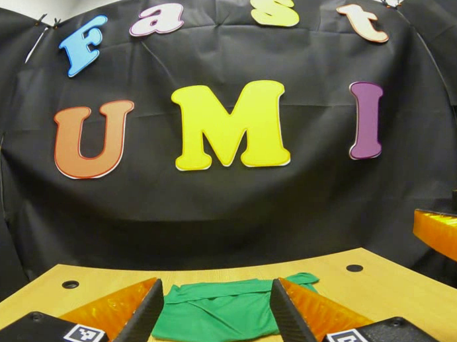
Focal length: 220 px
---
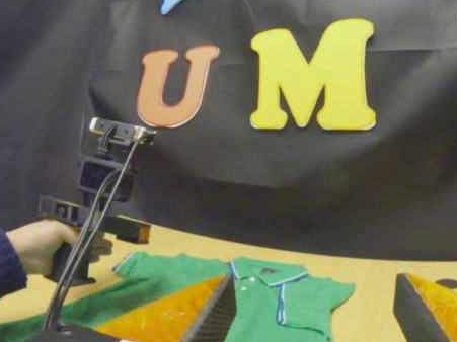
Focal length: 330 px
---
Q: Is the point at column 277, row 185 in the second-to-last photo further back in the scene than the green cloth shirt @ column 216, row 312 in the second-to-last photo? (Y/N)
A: Y.
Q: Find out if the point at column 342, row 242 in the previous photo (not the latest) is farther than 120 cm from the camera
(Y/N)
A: N.
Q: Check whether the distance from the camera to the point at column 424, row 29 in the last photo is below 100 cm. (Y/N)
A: Y.
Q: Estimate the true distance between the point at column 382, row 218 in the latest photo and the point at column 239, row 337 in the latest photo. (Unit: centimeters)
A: 48.2 cm.
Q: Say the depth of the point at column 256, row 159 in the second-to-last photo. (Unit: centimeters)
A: 63.3 cm.
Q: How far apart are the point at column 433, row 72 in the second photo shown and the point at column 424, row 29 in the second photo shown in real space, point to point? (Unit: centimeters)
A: 12.5 cm.
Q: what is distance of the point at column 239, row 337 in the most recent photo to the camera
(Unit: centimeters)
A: 43.2 cm.
